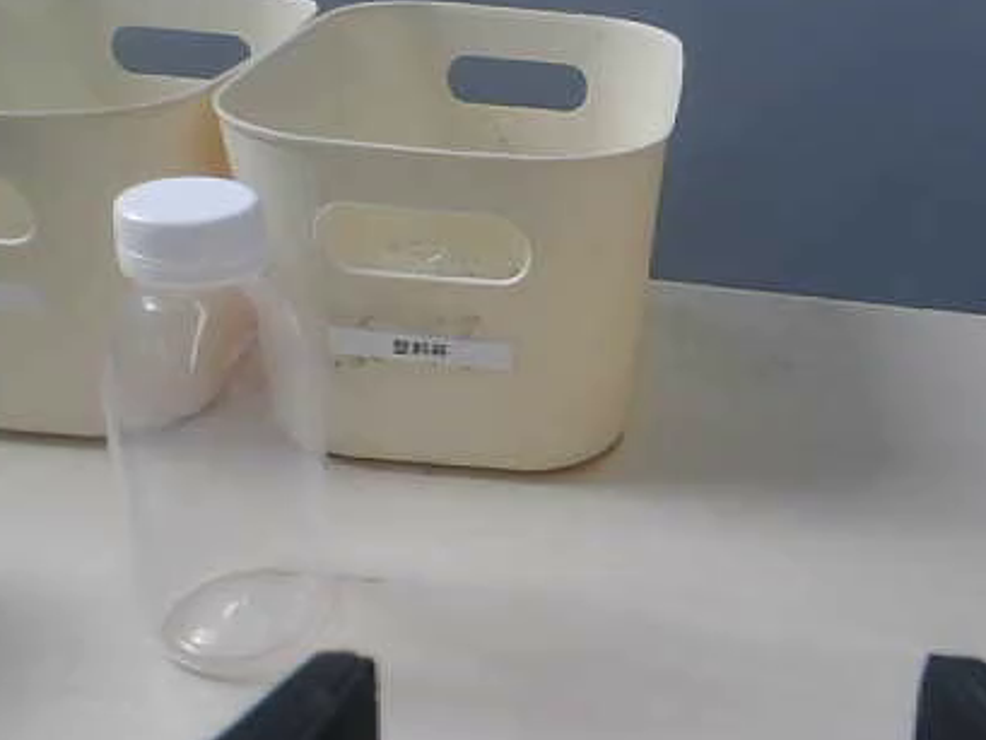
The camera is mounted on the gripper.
Seen from the camera, the offset of the bottle @ (215, 367) from the white cap @ (189, 230) is 0.1 cm right, 3.6 cm down and 1.6 cm forward.
With the bin @ (461, 206) as the reference, the bottle lies to the left in the picture.
Considering only the image's vertical axis, the way the bin @ (461, 206) lies from the bottle is up.
